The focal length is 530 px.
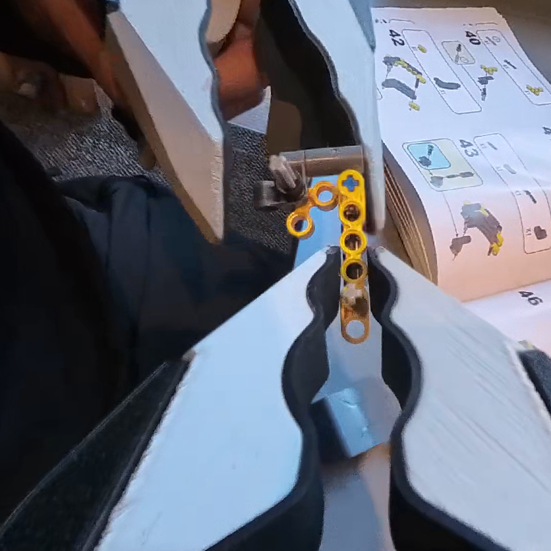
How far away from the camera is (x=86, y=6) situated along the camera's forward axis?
0.651ft

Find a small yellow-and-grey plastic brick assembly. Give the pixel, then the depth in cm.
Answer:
(347,223), 14.3 cm

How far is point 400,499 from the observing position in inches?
2.74

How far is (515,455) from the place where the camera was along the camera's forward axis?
2.76 inches

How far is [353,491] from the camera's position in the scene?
0.20 meters

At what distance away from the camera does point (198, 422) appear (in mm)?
84

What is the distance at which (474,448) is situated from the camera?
7.2cm

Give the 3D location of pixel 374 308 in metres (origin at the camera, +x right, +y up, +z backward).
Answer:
(0.027, -0.009, -0.128)

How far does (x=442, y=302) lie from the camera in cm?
10.7

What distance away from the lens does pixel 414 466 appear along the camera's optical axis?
0.07 metres
